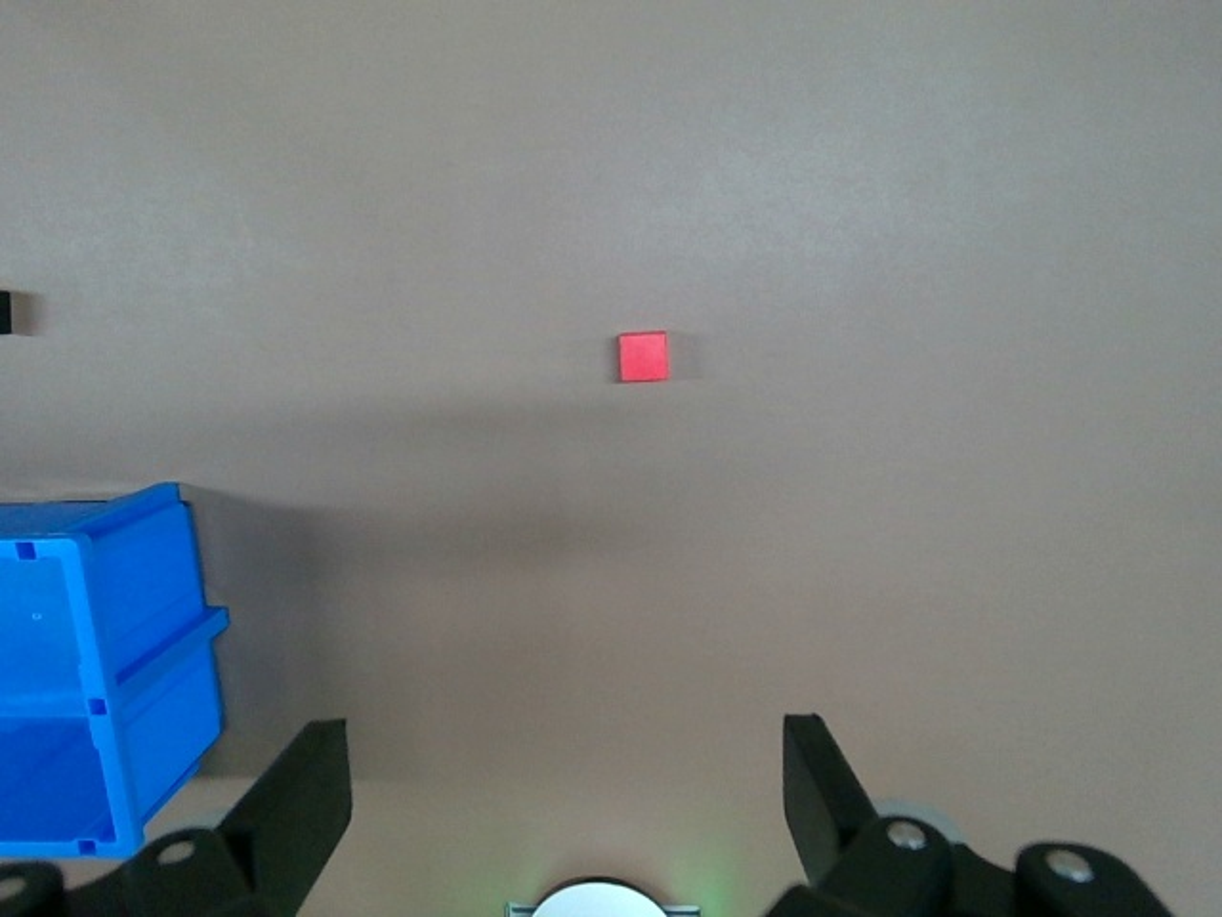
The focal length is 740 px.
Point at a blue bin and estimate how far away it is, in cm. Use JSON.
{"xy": [107, 625], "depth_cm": 53.0}
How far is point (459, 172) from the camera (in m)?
0.559
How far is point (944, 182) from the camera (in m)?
0.536
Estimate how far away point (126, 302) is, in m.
0.601
